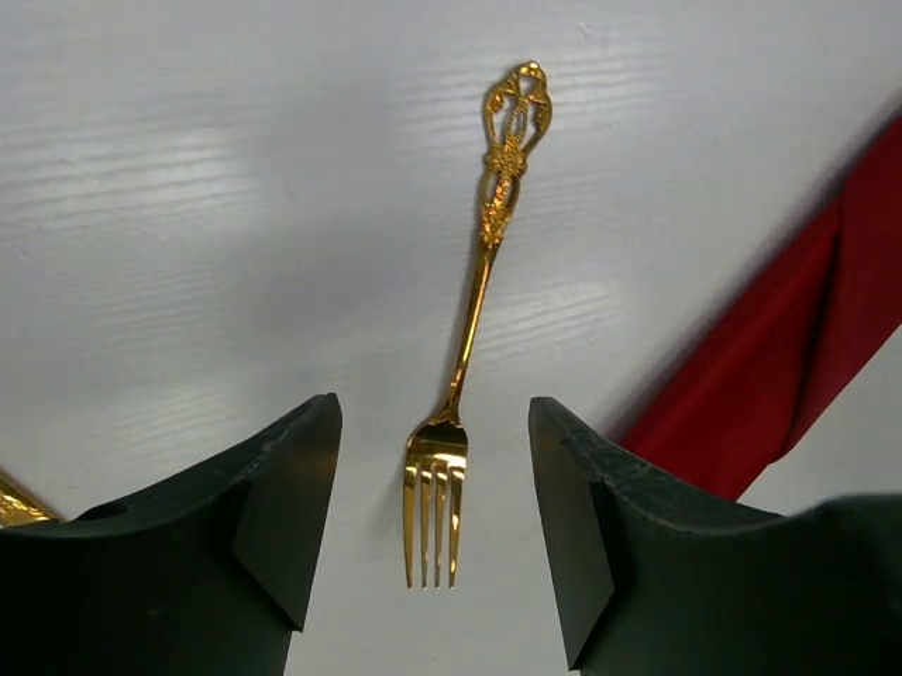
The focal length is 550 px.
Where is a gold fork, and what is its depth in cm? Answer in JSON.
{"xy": [437, 444], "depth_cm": 23.0}
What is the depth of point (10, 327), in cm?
17.7
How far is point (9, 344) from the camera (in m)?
0.178
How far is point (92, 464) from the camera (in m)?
0.197
